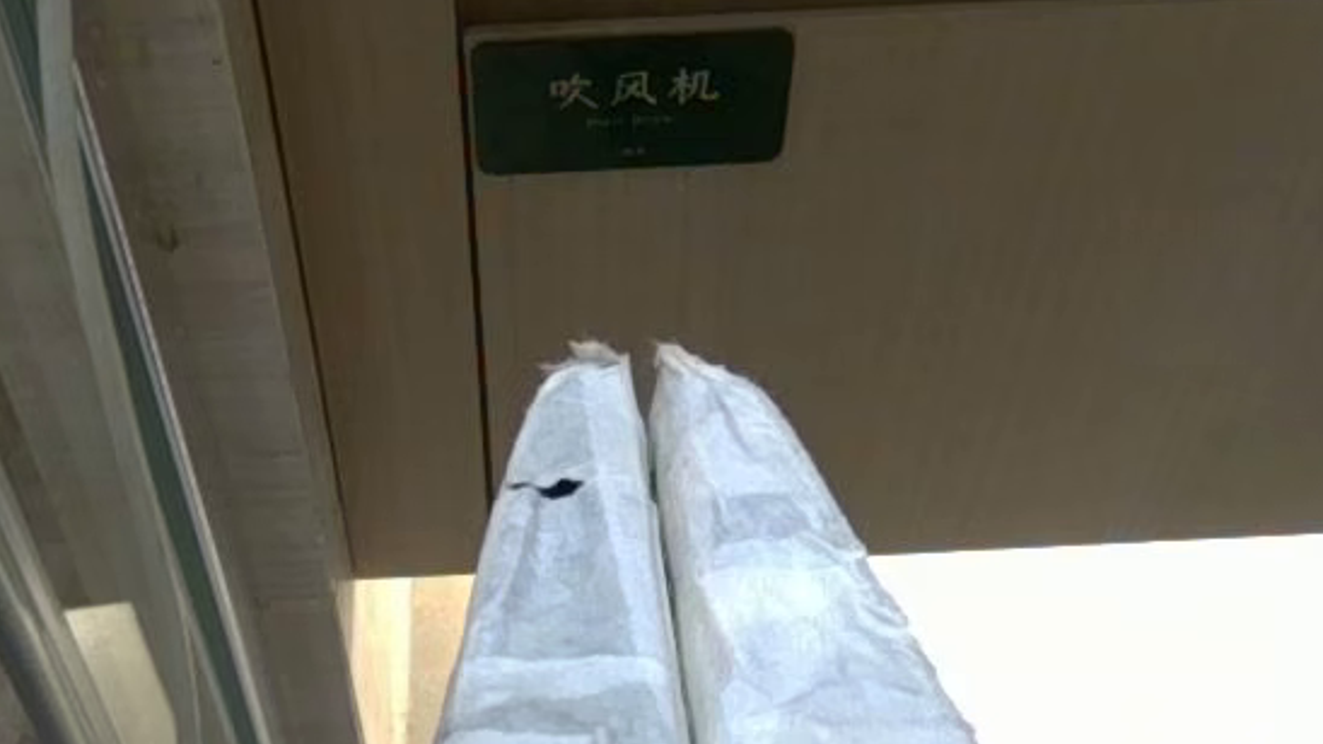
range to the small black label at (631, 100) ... 0.49 meters.
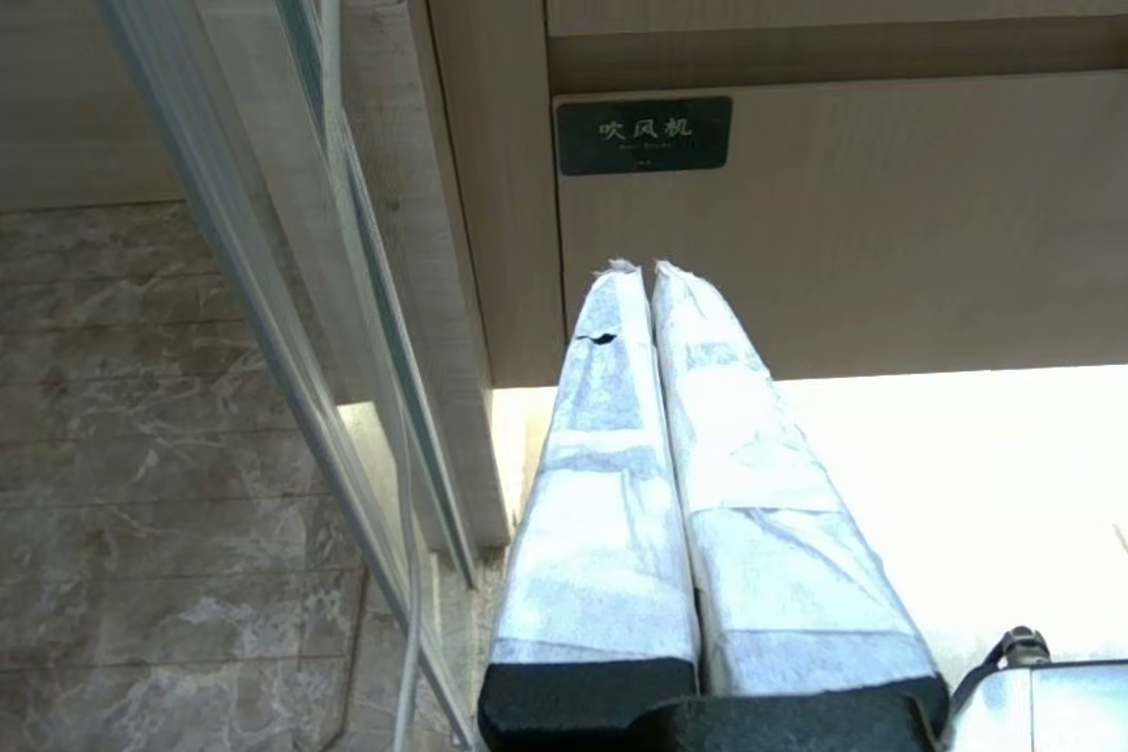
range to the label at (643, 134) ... 0.49 meters.
